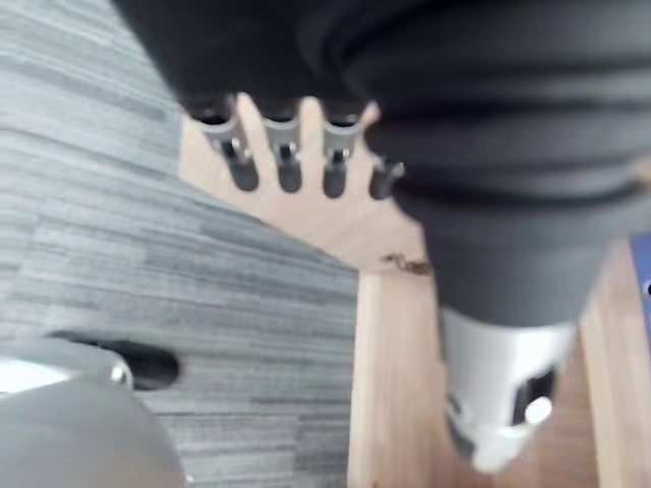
depth from camera for point (110, 281)
(A) 341 millimetres
(B) 483 millimetres
(B) 483 millimetres
I want to know how far point (420, 397) is from the camera.
(A) 403 millimetres
(B) 606 millimetres
(B) 606 millimetres
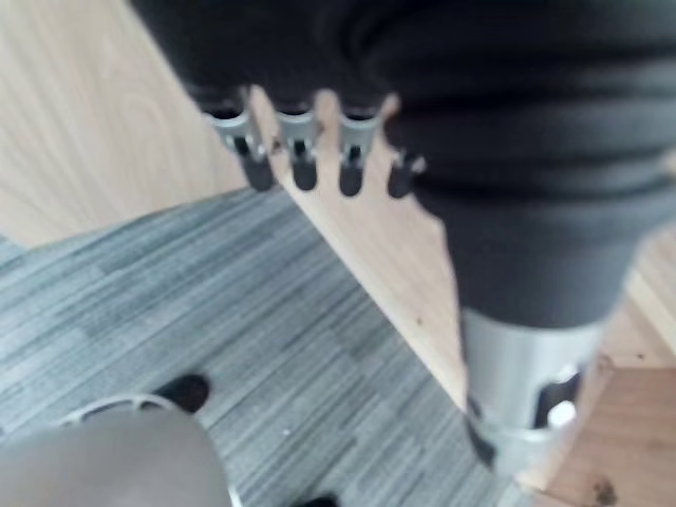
depth from camera for point (26, 326)
(A) 808 millimetres
(B) 472 millimetres
(B) 472 millimetres
I want to know how far point (156, 385) is from the camera.
(A) 506 millimetres
(B) 304 millimetres
(A) 506 millimetres
